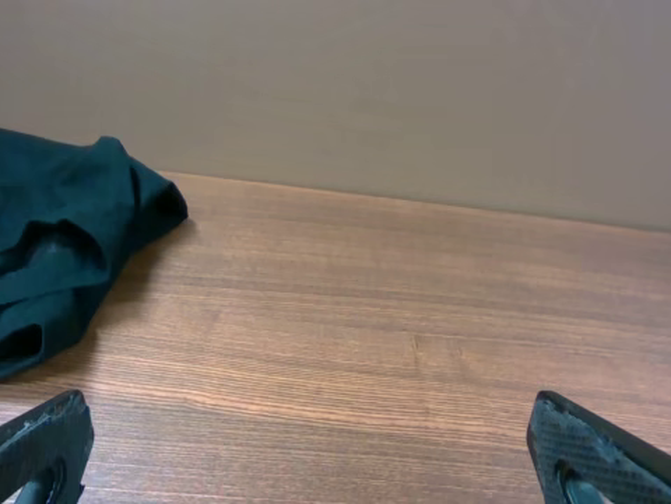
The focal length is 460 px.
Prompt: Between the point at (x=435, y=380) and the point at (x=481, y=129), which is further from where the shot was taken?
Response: the point at (x=481, y=129)

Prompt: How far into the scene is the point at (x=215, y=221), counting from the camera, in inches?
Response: 19.8 in

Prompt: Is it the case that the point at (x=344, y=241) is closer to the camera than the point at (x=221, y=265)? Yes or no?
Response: no

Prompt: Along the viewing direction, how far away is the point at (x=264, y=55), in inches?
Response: 20.6 in

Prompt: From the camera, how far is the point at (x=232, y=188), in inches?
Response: 22.8 in

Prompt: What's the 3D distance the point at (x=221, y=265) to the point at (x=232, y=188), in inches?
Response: 7.0 in

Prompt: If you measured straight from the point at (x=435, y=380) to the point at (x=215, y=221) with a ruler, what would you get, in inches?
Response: 11.5 in

